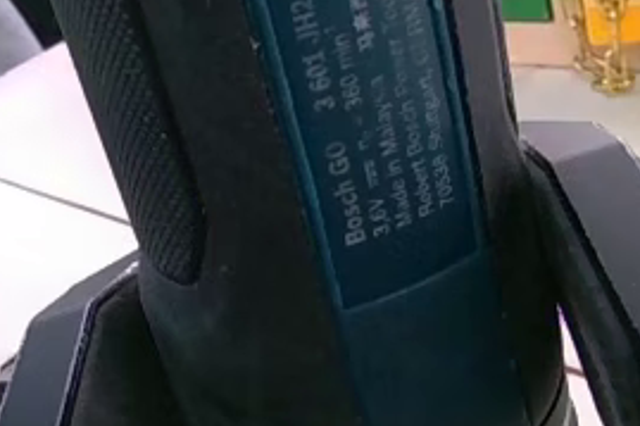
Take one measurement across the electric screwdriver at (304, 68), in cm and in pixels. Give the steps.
Real size ≈ 3.1 cm
Opposite edges: (100, 135), (495, 6)
Size in pixels = √((495 - 100)² + (135 - 6)²) = 416 px
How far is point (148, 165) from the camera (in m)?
0.067
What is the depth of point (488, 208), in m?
0.071
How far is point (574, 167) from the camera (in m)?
0.074
